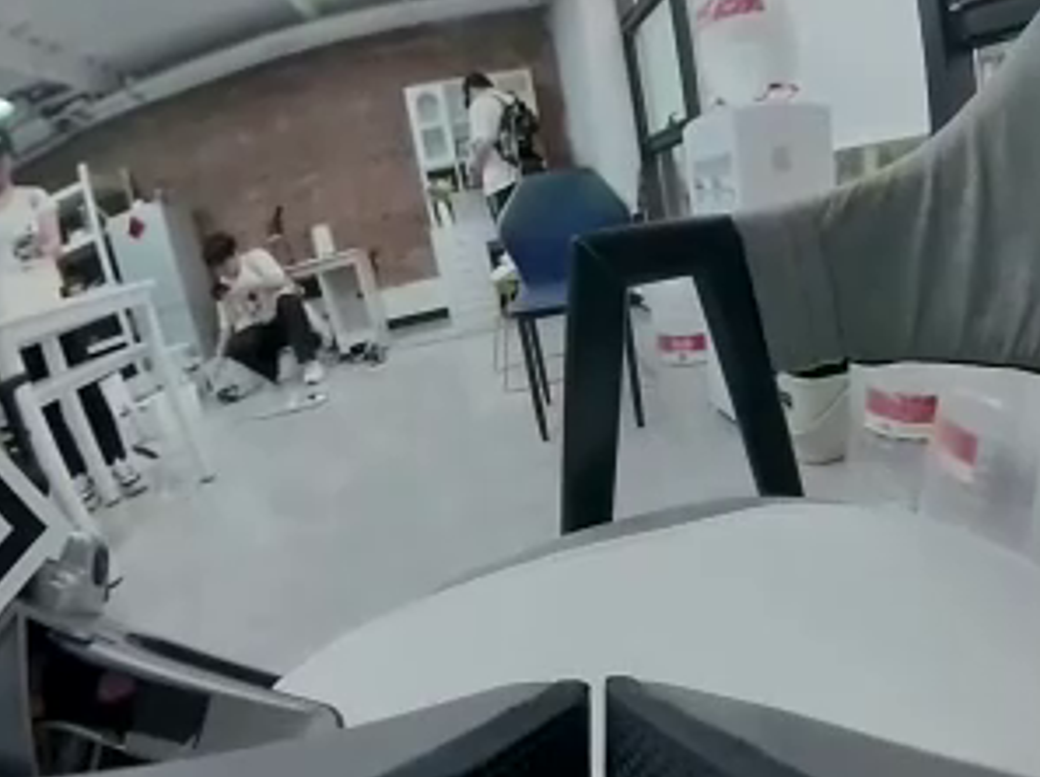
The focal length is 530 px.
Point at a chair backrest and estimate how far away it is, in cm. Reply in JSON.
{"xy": [551, 211], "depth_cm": 179.4}
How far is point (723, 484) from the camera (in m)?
1.269
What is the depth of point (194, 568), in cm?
130.6
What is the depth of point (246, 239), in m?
3.908
